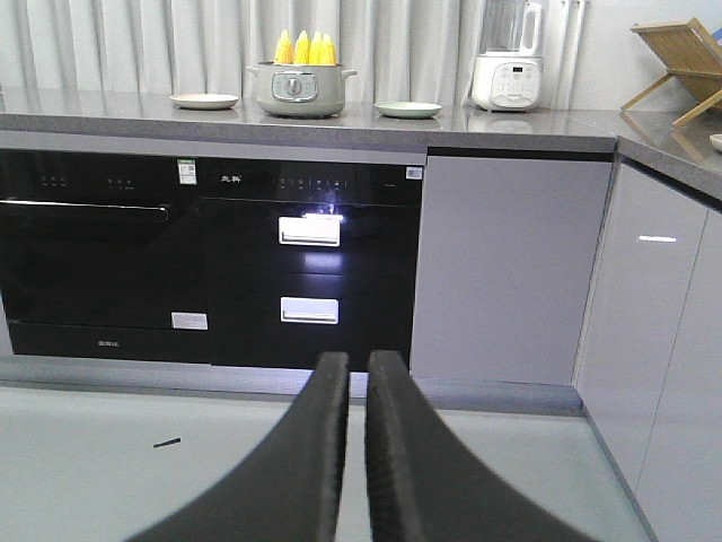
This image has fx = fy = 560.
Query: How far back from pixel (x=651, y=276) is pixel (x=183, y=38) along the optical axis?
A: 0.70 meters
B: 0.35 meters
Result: A: 0.70 meters
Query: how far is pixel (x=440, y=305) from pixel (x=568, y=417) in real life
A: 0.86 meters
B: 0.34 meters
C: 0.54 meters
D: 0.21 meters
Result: C: 0.54 meters
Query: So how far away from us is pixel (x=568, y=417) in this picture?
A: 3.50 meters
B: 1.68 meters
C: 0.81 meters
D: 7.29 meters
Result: B: 1.68 meters
